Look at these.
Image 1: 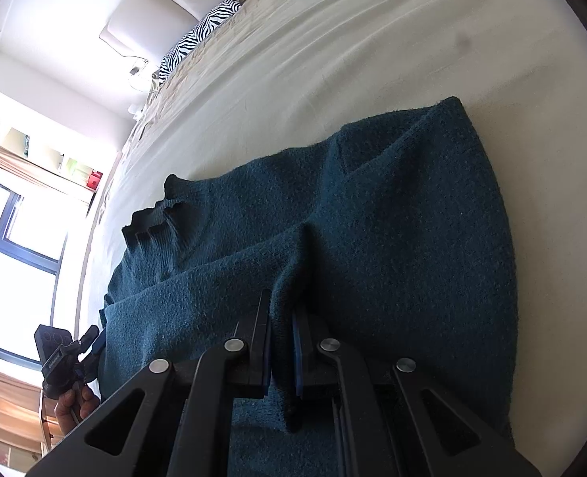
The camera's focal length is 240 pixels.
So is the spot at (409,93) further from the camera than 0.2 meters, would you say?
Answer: No
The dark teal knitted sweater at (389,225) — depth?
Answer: ~0.094 meters
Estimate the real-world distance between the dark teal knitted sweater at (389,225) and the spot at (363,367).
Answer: ~0.056 meters
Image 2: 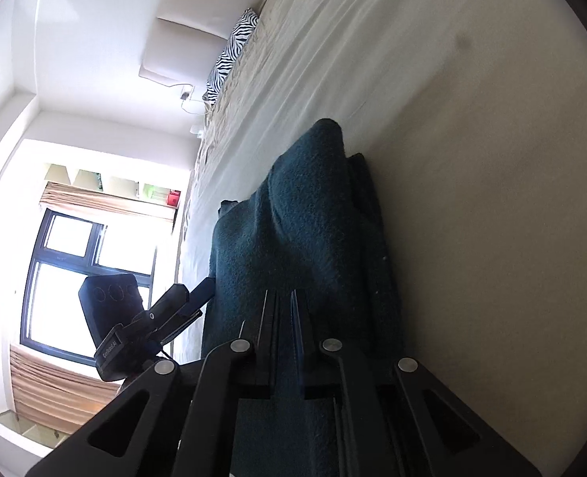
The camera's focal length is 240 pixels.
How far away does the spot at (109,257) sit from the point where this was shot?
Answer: ~2.152 meters
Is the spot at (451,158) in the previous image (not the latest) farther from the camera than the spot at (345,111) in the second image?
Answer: No
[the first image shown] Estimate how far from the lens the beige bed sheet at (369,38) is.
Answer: ~0.154 meters
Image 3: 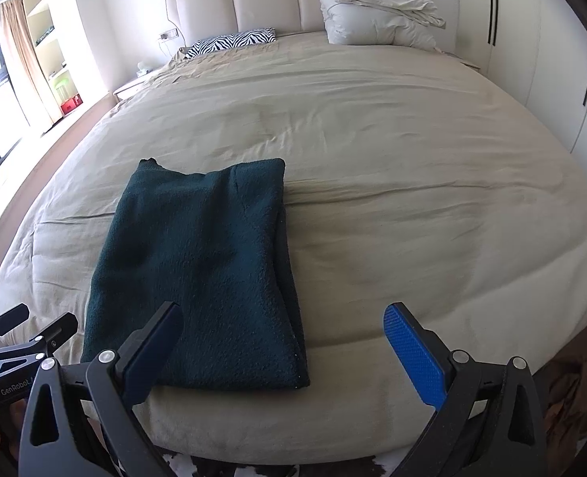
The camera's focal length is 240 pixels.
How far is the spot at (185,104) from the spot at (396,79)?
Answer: ~0.720 meters
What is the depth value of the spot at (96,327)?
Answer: ~0.184 meters
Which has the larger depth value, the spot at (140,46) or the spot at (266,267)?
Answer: The spot at (140,46)
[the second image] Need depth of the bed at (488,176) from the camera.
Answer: ~0.124 meters
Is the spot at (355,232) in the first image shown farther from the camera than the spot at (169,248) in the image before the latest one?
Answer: No
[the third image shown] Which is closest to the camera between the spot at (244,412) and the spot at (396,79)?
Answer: The spot at (244,412)
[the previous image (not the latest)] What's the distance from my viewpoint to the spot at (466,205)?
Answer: ~0.139 meters
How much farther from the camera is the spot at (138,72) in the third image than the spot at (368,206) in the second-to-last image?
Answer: 1.283 meters
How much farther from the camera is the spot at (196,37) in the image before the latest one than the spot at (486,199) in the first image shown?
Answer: 0.992 meters
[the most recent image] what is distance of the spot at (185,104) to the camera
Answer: ~0.658 meters
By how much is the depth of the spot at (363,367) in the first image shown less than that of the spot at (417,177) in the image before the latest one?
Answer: 0.111 meters
